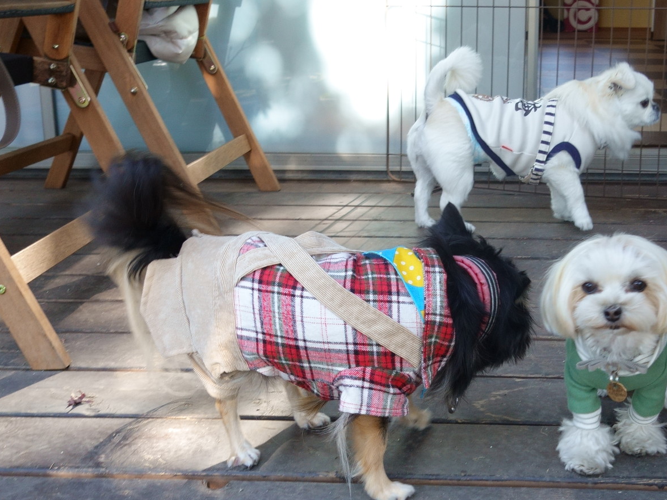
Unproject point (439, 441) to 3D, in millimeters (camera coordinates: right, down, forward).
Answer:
(190, 340, 1616)

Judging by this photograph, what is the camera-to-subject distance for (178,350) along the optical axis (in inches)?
59.4

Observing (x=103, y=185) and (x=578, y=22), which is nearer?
(x=103, y=185)

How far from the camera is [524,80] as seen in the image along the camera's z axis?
3.75m

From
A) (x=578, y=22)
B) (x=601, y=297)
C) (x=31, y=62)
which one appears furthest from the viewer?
(x=578, y=22)

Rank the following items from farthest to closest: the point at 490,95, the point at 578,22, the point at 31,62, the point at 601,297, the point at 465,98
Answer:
1. the point at 578,22
2. the point at 490,95
3. the point at 465,98
4. the point at 31,62
5. the point at 601,297

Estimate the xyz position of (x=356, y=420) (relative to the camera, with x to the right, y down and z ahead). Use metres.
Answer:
(0.04, 0.26, 1.42)

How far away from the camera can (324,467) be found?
1563 millimetres

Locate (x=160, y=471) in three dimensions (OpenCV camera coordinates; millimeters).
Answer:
(-281, 366, 1571)

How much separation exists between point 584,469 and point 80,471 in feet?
2.72

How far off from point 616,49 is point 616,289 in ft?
22.1

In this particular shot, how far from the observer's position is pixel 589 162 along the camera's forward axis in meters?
3.23

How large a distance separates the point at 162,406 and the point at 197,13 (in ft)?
6.99

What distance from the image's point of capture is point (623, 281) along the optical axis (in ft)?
4.68

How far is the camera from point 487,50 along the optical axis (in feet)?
12.3

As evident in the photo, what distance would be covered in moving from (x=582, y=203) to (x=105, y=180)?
1.83m

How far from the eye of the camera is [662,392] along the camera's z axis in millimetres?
1494

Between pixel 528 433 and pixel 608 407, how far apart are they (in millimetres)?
212

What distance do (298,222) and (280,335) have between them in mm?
1661

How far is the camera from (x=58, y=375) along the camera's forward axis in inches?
78.8

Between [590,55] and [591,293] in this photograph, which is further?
[590,55]

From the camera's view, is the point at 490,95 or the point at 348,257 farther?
the point at 490,95

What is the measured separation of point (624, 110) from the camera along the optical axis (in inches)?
119
